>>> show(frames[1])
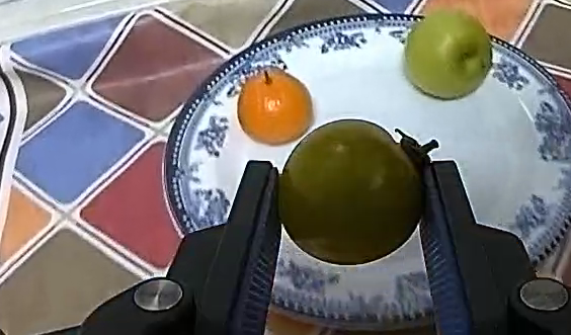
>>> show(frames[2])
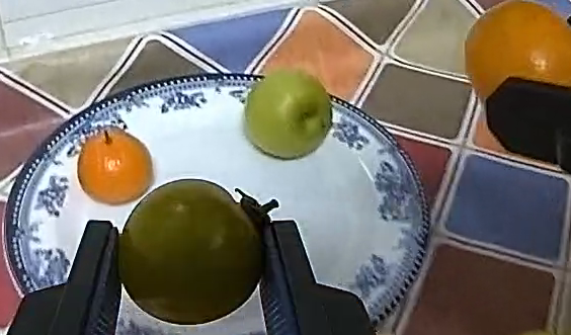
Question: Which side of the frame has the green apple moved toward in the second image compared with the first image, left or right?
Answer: left

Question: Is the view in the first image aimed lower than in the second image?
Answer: yes

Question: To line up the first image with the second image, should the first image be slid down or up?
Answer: down

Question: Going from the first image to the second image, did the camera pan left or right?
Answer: right

